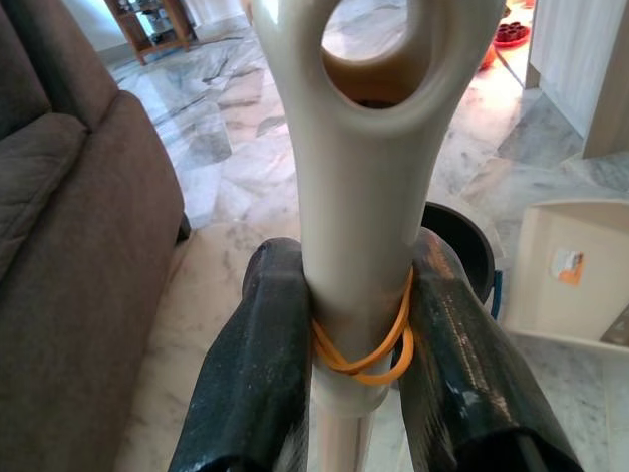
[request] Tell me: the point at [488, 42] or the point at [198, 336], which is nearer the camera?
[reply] point at [488, 42]
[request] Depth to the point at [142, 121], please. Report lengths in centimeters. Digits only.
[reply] 101.4
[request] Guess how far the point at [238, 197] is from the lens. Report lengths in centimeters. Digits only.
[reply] 135.9
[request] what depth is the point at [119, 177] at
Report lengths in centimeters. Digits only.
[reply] 89.3
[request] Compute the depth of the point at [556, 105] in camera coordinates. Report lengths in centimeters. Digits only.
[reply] 122.4
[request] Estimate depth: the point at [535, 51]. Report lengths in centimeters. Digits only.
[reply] 124.4
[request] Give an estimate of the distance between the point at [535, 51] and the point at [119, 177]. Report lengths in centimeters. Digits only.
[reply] 123.3
